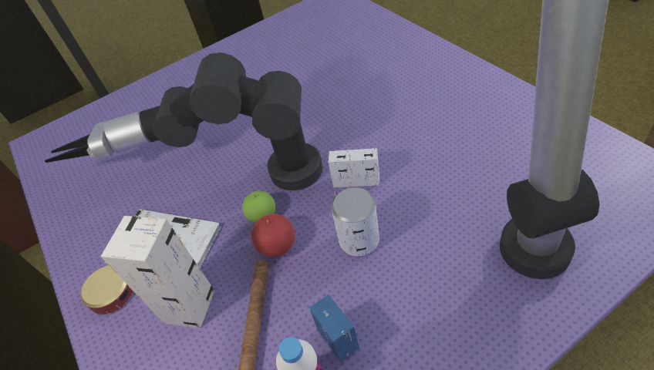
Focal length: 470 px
Measure the bottle @ (297, 355) to the can @ (355, 221), straight line. Tell me briefly.
~236 millimeters
Measure the spot at (376, 228) to the box @ (354, 167), straight line. Tell me briefly.
~147 millimeters
Measure the spot at (189, 290) to the spot at (427, 293), straight line. Tell me briefly.
~386 millimeters
